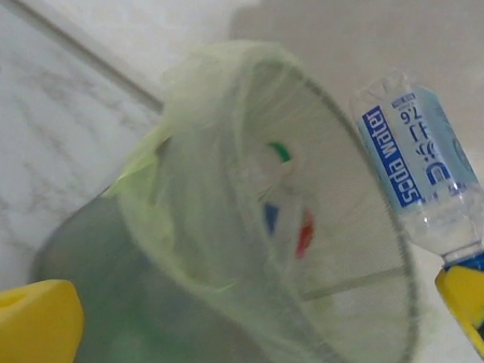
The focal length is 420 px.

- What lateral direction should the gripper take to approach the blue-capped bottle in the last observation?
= right
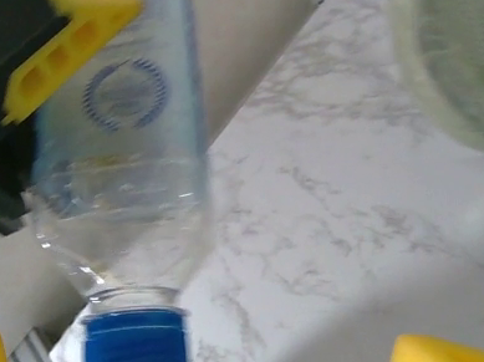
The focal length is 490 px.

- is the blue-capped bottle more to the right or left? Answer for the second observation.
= left
